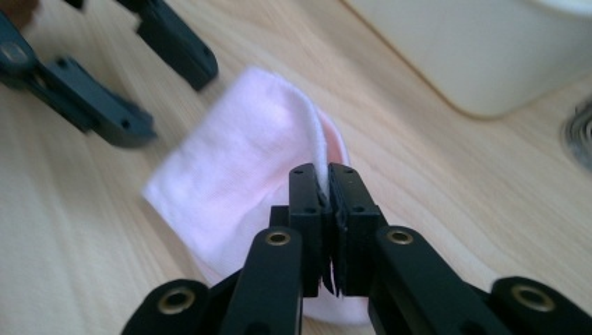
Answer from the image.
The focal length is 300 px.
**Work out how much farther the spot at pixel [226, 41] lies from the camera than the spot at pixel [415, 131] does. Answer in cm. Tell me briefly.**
3.2 cm more distance.

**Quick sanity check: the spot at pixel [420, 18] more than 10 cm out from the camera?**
yes

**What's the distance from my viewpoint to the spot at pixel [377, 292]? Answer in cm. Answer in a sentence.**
I'd say 6.7 cm.

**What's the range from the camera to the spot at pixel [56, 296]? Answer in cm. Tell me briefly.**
12.5 cm.

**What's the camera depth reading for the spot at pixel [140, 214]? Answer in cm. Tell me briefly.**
14.6 cm or so.

